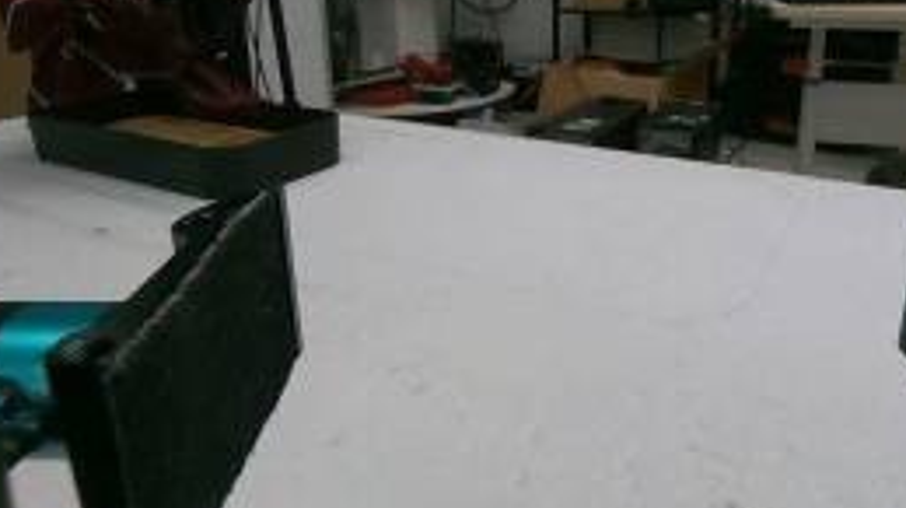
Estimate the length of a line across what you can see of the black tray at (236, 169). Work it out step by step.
Physical size ≈ 20.3 cm
Edge pixels: (28, 129), (338, 161)
Size in the image = sqrt((338 - 28)^2 + (161 - 129)^2) = 312 px
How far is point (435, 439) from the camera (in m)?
0.215
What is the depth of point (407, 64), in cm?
309.1
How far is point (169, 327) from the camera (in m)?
0.068
